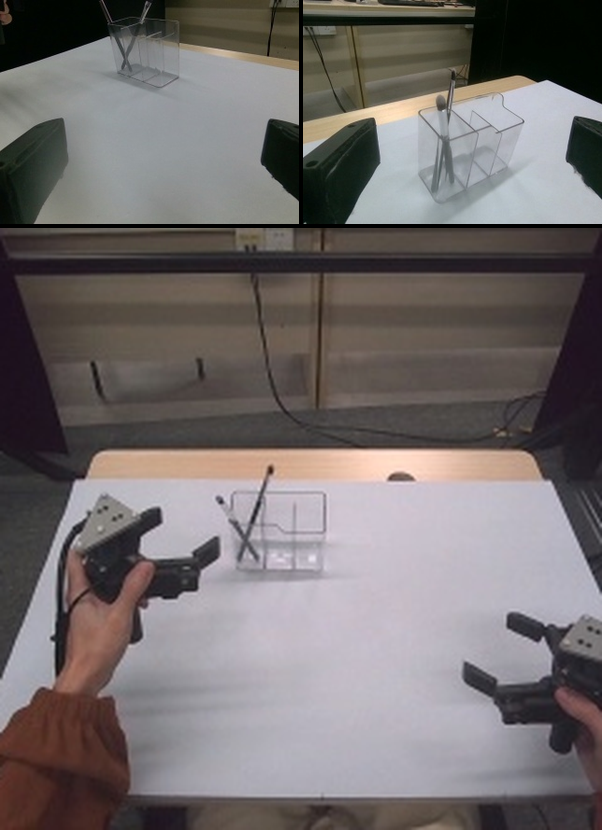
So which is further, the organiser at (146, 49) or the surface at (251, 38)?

the surface at (251, 38)

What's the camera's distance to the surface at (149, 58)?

337 mm

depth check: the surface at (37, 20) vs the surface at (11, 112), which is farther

the surface at (37, 20)

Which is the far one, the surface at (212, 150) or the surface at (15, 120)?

the surface at (15, 120)

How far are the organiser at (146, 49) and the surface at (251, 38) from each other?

1326 mm

